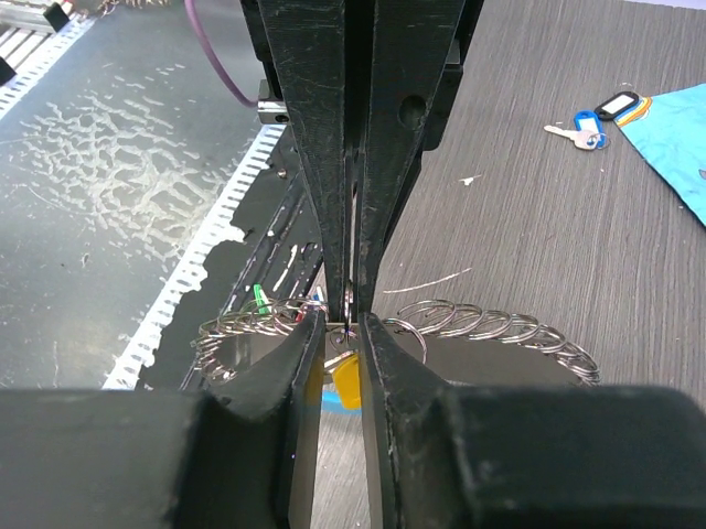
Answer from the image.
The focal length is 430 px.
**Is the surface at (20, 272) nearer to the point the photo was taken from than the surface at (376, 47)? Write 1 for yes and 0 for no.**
0

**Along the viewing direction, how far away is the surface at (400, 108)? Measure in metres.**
About 0.123 meters

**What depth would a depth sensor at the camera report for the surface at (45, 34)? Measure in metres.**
About 0.609 meters

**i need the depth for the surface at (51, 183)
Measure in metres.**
About 0.476 meters

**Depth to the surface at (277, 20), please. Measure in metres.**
About 0.107 meters

